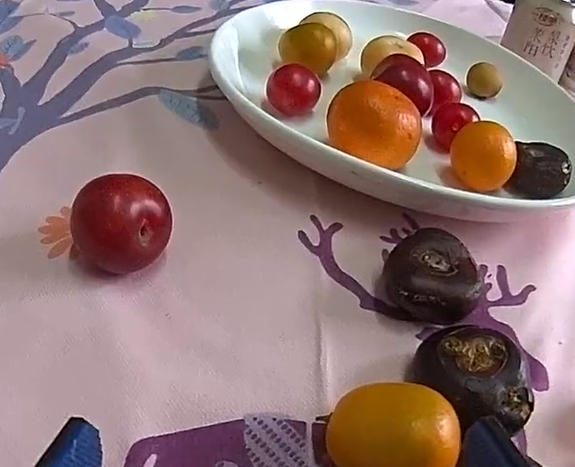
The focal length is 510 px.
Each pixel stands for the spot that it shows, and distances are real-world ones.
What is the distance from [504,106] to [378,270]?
0.698 feet

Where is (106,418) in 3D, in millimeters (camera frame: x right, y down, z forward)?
(-59, 59, 151)

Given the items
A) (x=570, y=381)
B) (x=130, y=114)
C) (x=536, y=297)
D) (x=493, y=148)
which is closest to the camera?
(x=570, y=381)

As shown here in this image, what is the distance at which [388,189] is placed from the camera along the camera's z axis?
0.709 ft

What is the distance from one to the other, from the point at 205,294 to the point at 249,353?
1.20 inches

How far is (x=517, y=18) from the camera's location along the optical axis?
1.303ft

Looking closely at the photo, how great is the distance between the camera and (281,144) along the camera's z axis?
23.2 cm

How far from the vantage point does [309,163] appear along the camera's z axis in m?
0.23

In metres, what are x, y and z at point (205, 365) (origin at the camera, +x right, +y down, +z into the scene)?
(-0.028, 0.045, 0.171)

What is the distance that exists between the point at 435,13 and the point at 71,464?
1.755ft

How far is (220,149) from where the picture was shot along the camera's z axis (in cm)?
25.9

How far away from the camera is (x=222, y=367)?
17.2 cm

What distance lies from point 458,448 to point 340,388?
1.95 inches

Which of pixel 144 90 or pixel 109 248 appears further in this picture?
pixel 144 90

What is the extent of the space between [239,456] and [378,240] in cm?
11.7

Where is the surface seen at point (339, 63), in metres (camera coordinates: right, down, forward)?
(0.036, -0.120, 0.346)

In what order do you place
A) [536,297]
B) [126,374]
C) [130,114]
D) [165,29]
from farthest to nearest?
[165,29]
[130,114]
[536,297]
[126,374]

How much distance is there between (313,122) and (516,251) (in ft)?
0.42

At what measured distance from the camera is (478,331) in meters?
0.17

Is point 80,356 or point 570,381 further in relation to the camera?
point 570,381

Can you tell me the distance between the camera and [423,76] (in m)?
0.28

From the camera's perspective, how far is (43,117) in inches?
10.47

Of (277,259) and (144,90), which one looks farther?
(144,90)
